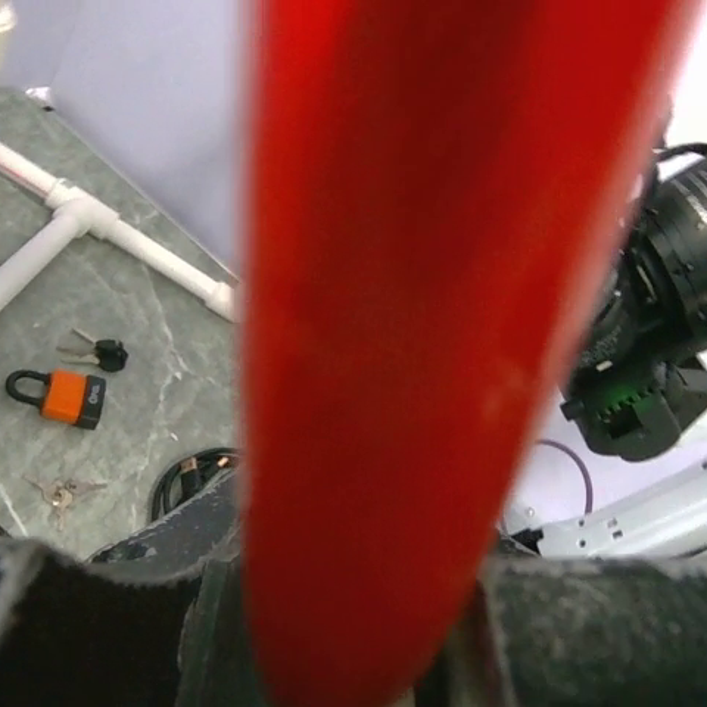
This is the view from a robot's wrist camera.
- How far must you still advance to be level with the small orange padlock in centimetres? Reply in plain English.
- Roughly 21.0 centimetres ahead of the tips.
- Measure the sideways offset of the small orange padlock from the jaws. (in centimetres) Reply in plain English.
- Just about 23.2 centimetres left.
